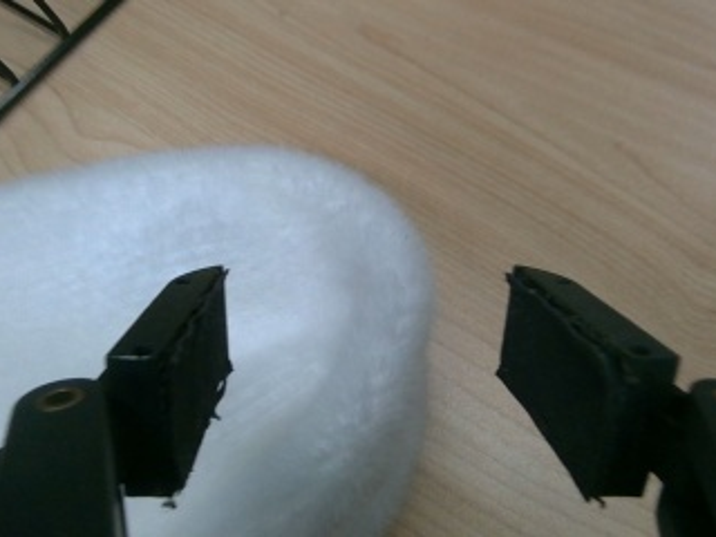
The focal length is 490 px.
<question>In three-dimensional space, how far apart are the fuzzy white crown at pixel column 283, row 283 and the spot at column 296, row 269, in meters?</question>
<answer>0.007</answer>
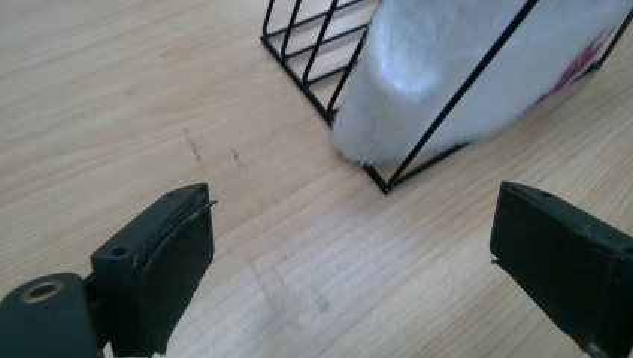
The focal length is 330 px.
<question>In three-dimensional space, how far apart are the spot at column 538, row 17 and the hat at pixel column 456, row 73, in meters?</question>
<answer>0.048</answer>
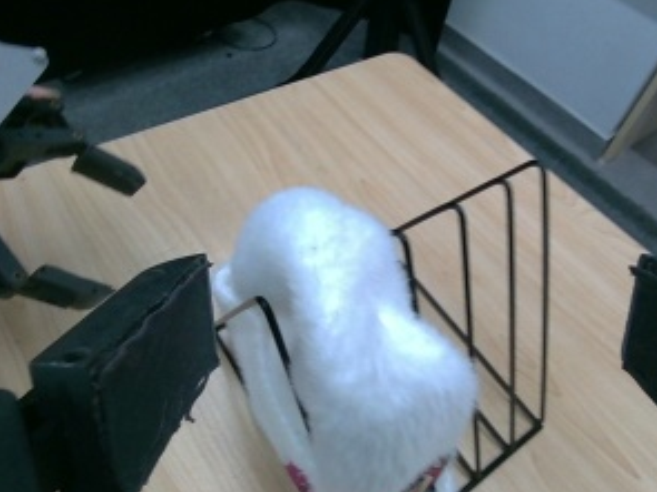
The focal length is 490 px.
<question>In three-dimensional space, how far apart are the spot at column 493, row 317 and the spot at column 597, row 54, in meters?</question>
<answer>1.204</answer>
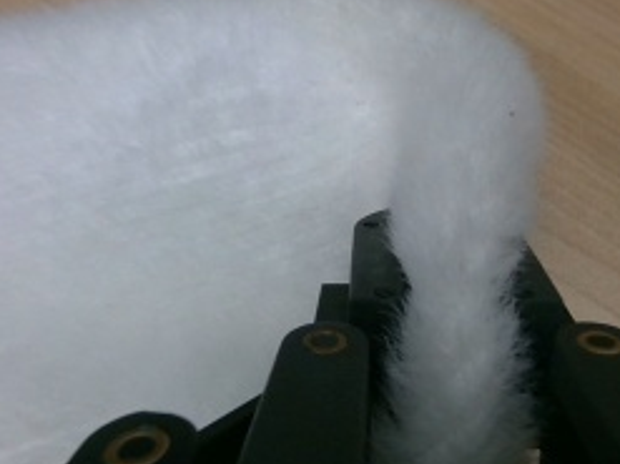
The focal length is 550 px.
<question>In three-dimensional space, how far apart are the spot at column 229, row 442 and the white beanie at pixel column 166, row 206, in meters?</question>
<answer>0.064</answer>
